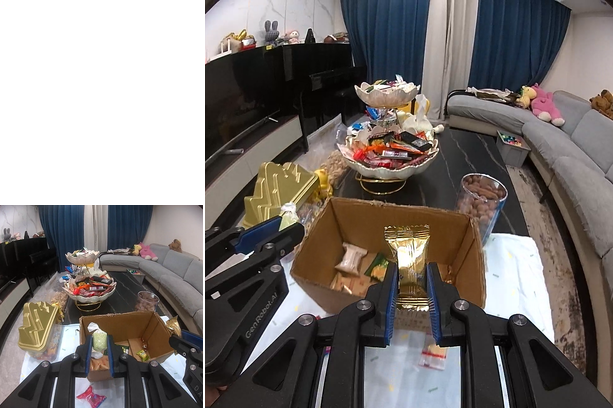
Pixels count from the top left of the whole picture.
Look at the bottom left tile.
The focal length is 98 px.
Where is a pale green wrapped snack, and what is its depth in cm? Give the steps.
Position in the image: (99, 341)
Edges: (99, 329), (99, 351)
Size in pixels = 351 - 329 = 22 px
Physical size: about 2.8 cm
Distance from the camera = focal length * physical size / size in pixels = 98 * 2.8 / 22 = 12.5 cm
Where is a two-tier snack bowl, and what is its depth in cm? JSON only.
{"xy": [91, 290], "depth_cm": 45.0}
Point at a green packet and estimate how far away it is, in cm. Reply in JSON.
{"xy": [143, 354], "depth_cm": 29.6}
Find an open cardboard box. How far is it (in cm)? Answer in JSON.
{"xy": [125, 322], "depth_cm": 28.9}
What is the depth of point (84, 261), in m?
0.446
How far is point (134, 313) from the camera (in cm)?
27.3
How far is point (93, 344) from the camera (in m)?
0.116
